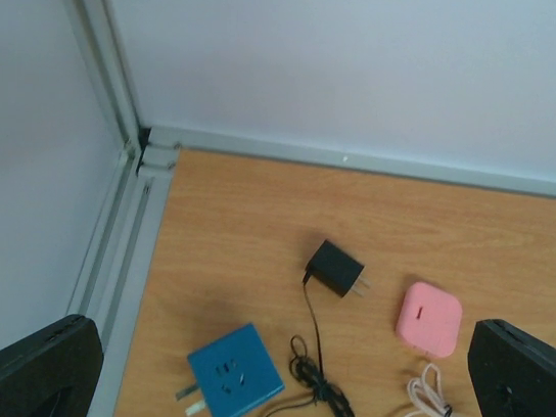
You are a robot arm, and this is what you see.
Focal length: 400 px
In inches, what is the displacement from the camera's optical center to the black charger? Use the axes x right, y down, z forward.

[2.1, 2.8, 15.6]

